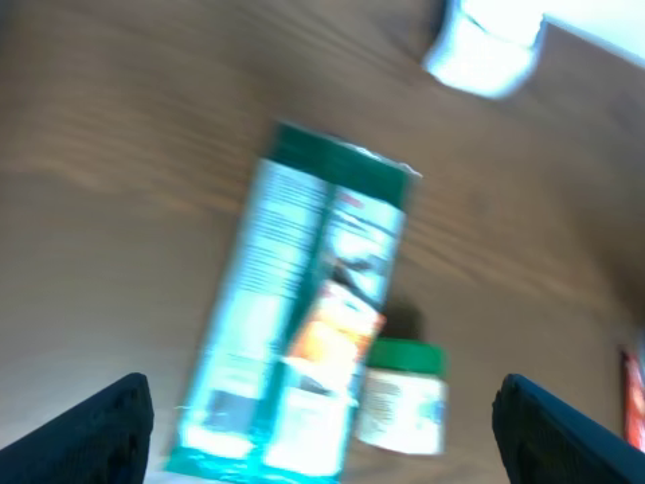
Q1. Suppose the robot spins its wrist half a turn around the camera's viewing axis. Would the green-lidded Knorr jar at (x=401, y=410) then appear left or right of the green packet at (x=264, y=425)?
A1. left

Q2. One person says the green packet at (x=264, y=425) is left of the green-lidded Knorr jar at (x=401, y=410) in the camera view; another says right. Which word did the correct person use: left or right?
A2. left

